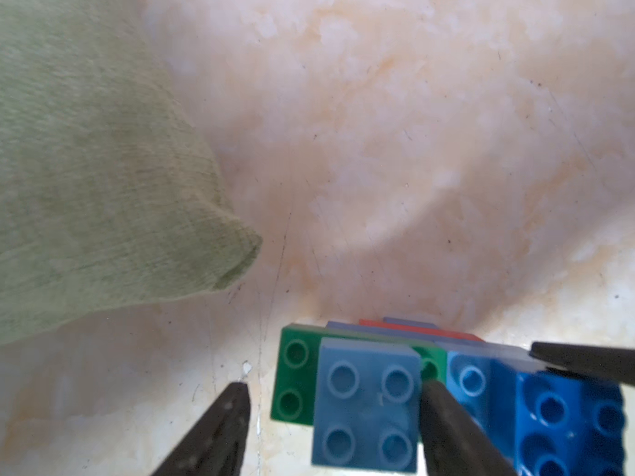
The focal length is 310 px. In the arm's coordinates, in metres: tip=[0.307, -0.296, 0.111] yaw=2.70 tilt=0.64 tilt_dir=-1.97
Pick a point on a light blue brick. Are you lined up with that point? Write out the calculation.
Light blue brick: pixel (365, 407)
Spot straight below the gripper: (333, 398)
Offset right in the image ≈ 0.010 m
Offset up in the image ≈ -0.001 m
Image right, in the arm's axes = (cos(yaw), sin(yaw)) = (cos(2.70), sin(2.70)) = (-0.904, 0.427)
Image up, in the arm's axes = (-sin(yaw), cos(yaw)) = (-0.427, -0.904)
Move = offset right × image right + offset up × image up = 0.010 × (-0.904, 0.427) + (-0.001) × (-0.427, -0.904) = (-0.009, 0.005) m
Target = tip + move = (0.307, -0.296) + (-0.009, 0.005) = (0.298, -0.291) m
Distance to move = √((-0.009)² + 0.005²) = 0.010 m
Lined up (within 0.02 m)? 0.010 < 0.02, so yes
